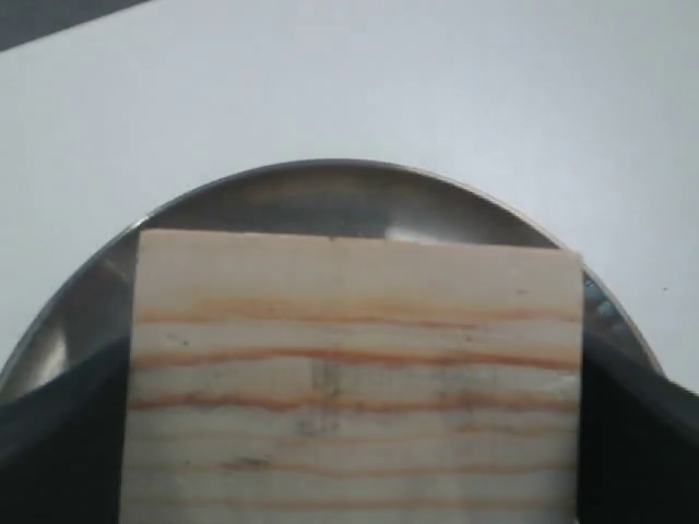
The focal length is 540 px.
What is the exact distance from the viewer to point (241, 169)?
29.5 cm

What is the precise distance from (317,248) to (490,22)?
0.301m

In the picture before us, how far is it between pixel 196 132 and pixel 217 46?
7.3cm

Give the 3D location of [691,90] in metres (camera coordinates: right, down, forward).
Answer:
(0.191, -0.082, 0.301)

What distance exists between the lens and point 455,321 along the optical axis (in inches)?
3.53

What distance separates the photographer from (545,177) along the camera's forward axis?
0.914 feet

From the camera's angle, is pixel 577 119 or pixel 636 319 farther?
pixel 577 119

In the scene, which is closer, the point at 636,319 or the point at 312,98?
the point at 636,319

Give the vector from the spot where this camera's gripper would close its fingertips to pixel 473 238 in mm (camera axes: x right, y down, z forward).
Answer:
(58, -31, 134)

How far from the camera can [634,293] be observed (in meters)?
0.244

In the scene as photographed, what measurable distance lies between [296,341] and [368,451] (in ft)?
0.069

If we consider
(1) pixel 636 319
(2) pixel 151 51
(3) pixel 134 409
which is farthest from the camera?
(2) pixel 151 51

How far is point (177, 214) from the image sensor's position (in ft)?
0.887

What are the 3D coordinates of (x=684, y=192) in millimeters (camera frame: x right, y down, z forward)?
(166, -22, 269)

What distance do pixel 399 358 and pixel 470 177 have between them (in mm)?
207

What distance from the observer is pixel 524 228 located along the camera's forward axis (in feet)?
0.806

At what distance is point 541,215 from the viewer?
268 millimetres

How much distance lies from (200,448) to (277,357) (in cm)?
1.8

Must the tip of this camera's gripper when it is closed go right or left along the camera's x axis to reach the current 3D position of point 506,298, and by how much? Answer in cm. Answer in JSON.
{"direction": "right", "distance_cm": 2.5}

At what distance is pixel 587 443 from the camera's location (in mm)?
91

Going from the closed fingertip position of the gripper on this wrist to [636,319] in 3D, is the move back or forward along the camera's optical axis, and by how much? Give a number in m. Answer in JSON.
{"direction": "forward", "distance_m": 0.118}

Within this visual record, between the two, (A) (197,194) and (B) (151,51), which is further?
(B) (151,51)

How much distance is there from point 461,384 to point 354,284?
0.079 feet

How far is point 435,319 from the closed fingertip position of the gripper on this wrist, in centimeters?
3.7

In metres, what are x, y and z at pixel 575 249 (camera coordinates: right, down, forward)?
(0.108, 0.006, 0.257)

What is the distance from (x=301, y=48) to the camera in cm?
34.2

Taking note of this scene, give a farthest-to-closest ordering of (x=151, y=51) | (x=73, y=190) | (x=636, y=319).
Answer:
(x=151, y=51) > (x=73, y=190) > (x=636, y=319)
